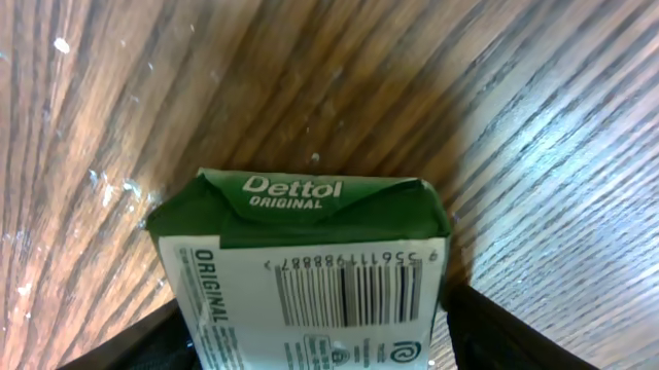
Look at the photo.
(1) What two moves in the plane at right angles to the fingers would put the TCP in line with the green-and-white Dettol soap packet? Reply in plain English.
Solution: Along its own axes, the gripper should go toward the green-and-white Dettol soap packet by 0.1 in left and 1.4 in up.
